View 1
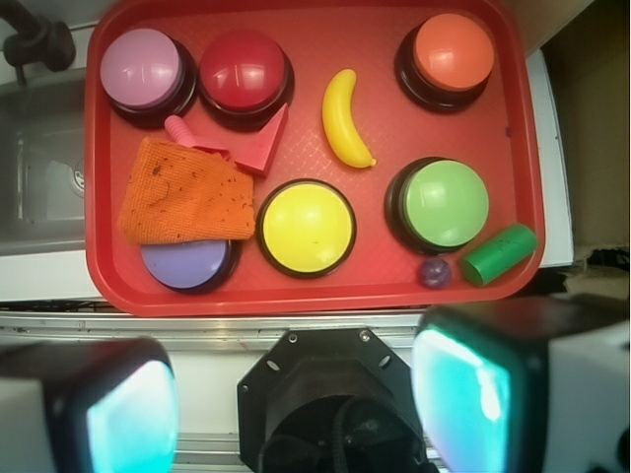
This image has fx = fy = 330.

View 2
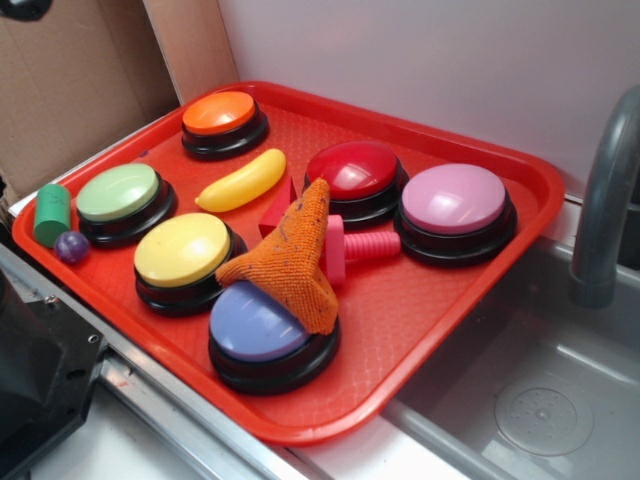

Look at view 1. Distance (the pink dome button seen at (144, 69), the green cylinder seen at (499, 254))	34 centimeters
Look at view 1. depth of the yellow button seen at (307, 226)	26 centimeters
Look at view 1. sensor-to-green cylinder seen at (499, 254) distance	27 centimeters
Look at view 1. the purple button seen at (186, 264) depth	26 centimeters
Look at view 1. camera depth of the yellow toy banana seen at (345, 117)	27 centimeters
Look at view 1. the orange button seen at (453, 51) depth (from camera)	26 centimeters
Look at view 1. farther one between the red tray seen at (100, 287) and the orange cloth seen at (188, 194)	the red tray
